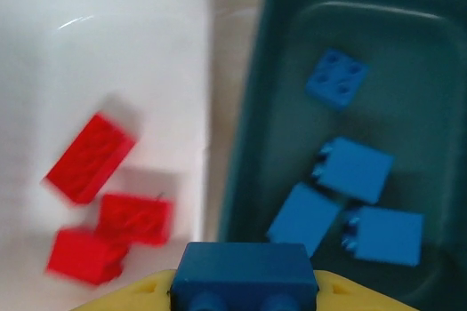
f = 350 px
Q: Would the blue lego located at (x=337, y=76) turn out too wide for fingers spreading to 20 millimetres?
Options: Yes | No
A: Yes
Q: What displacement of the blue lego located at (x=337, y=76), in camera-frame left/right, up/down and forward/back, would make it coincide with the blue block located at (x=306, y=216)?
Options: 25 millimetres to the left, 94 millimetres down, 19 millimetres back | 25 millimetres to the left, 94 millimetres up, 19 millimetres back | 25 millimetres to the right, 94 millimetres down, 19 millimetres back | 25 millimetres to the right, 94 millimetres up, 19 millimetres back
A: 25 millimetres to the left, 94 millimetres down, 19 millimetres back
Q: Is the red lego located at (x=91, y=160) too wide for the jaws at an opening of 68 millimetres?
Options: Yes | No
A: No
Q: how far and which way, in camera directions (left/right, up/down, forward/back), is the blue lego located at (x=337, y=76) from the red lego located at (x=91, y=160)?
Options: 175 millimetres to the left, 58 millimetres up, 6 millimetres back | 175 millimetres to the right, 58 millimetres up, 6 millimetres back | 175 millimetres to the right, 58 millimetres down, 6 millimetres back | 175 millimetres to the left, 58 millimetres down, 6 millimetres back
A: 175 millimetres to the right, 58 millimetres up, 6 millimetres back
